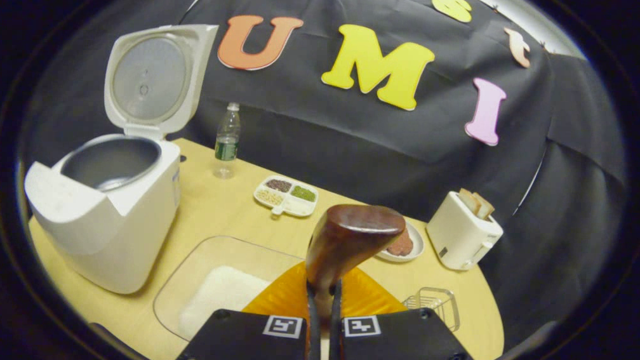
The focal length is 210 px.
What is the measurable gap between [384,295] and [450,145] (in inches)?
30.18

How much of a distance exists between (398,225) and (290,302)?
0.228ft

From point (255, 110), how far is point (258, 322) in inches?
29.78

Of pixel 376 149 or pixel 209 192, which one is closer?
pixel 209 192

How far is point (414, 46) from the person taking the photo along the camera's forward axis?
54.2cm

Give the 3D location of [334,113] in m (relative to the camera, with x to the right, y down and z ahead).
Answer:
(0.050, -0.260, 0.677)

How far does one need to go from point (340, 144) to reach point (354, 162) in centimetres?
9.1

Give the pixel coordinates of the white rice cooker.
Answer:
(107,215)

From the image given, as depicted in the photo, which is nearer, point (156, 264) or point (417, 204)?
point (156, 264)

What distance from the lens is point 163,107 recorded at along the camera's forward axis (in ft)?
0.844

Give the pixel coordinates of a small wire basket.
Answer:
(433,304)

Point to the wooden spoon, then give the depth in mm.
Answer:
(349, 244), 75 mm

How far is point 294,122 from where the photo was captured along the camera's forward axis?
698mm

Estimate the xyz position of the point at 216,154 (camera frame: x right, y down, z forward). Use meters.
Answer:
(-0.276, -0.077, 0.491)

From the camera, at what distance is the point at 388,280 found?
347 millimetres

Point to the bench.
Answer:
[215, 209]

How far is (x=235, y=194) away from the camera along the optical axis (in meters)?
0.488

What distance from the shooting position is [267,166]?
2.530 feet

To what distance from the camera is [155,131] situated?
28.1 centimetres

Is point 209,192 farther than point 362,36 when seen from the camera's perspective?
No

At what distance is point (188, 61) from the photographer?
212 millimetres
